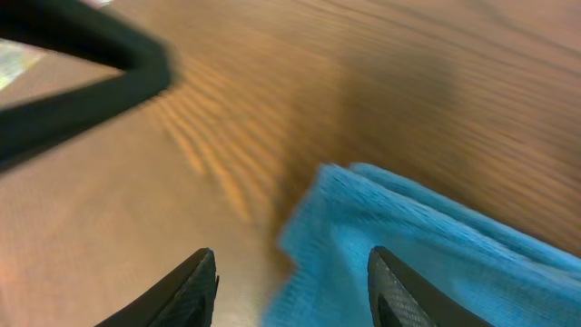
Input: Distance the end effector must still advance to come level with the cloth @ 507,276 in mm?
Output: 29 millimeters
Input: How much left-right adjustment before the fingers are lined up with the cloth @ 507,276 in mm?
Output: 101 millimeters to the right
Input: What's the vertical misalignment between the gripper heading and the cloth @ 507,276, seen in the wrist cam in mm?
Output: 32 millimeters down
